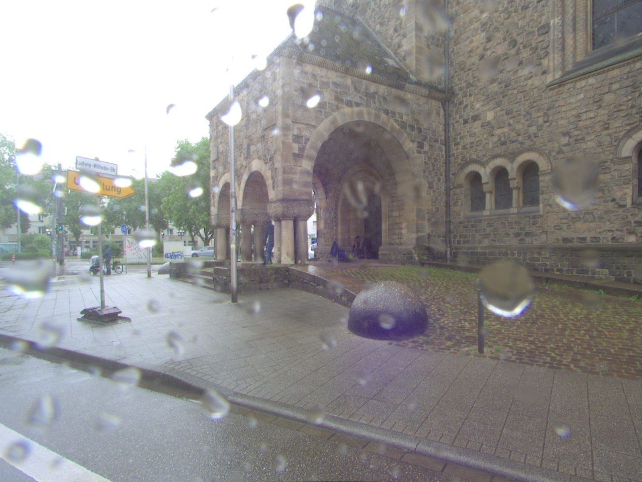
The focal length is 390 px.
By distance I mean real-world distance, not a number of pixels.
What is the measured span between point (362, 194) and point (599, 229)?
9.52 m

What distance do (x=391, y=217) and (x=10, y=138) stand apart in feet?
38.8

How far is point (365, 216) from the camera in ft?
60.6

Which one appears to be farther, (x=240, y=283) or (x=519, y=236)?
(x=519, y=236)

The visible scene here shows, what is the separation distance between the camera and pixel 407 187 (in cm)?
1470

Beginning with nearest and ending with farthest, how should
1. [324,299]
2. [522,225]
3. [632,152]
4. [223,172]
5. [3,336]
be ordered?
[3,336] → [324,299] → [632,152] → [522,225] → [223,172]

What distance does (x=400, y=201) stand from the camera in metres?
15.0

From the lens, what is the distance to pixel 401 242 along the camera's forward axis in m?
15.0

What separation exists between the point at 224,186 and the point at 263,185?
8.23 ft

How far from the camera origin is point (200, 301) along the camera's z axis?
943 centimetres

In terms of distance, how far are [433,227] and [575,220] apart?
468cm

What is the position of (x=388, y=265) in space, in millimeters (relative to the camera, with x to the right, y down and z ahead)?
(2585, 912, 14974)

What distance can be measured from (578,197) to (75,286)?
16.4 m

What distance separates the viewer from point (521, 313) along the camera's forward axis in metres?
6.84

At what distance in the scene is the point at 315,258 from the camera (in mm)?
20130

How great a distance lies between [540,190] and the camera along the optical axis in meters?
12.3

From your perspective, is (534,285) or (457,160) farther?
(457,160)

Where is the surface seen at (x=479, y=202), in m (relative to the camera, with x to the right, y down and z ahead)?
(5.88, -1.37, 14.45)

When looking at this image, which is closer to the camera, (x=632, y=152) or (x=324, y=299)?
(x=324, y=299)

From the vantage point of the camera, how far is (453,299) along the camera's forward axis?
8122mm

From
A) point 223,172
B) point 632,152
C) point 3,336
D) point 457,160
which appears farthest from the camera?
point 223,172

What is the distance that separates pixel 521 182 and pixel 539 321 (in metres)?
7.95

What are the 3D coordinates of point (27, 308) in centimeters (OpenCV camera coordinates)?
(-682, 152, 936)
